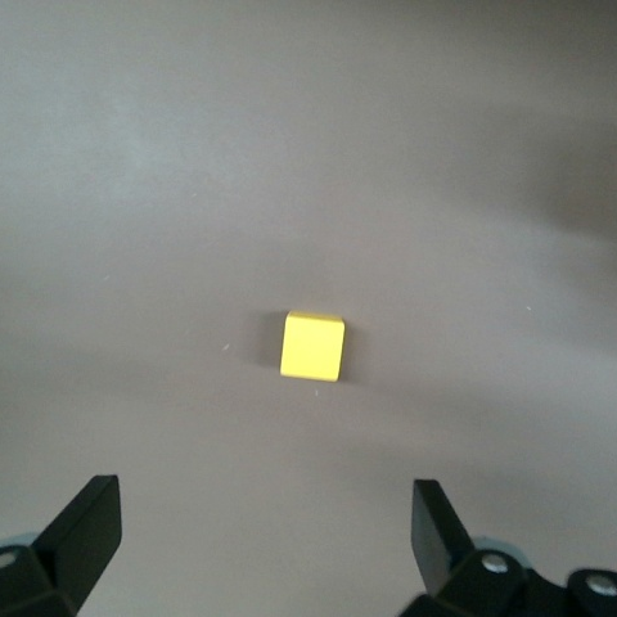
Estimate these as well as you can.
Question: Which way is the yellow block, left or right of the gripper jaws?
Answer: right

